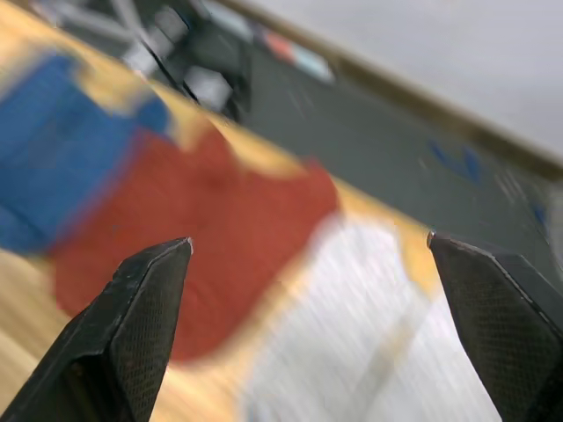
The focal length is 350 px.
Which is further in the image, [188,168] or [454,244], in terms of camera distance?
[188,168]

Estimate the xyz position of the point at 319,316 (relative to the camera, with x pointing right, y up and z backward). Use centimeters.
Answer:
(2.7, -7.7, -24.2)

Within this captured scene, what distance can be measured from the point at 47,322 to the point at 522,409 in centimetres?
28.3

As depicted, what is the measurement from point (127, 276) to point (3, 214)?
10.66 inches

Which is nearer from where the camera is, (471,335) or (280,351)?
(471,335)

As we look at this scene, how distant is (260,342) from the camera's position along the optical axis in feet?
0.773

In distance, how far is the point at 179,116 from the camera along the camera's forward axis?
0.315 metres

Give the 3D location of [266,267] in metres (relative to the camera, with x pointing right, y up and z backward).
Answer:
(-0.011, -0.044, -0.256)

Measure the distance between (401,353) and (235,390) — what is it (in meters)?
0.114

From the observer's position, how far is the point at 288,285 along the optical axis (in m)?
0.252

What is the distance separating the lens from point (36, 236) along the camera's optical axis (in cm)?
26.5

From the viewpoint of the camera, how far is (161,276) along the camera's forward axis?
81mm

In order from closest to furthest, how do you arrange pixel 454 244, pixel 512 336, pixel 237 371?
pixel 512 336 → pixel 454 244 → pixel 237 371

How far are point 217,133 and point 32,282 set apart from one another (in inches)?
7.35

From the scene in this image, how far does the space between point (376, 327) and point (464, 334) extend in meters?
0.162

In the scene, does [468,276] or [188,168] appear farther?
[188,168]

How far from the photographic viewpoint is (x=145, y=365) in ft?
0.230

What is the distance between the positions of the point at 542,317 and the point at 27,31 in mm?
469

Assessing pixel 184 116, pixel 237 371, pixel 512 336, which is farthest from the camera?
pixel 184 116

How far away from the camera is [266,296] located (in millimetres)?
248

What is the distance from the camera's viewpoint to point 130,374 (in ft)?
0.209

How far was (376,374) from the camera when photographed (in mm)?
227

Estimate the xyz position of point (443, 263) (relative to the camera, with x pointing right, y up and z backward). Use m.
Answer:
(0.047, -0.016, -0.100)
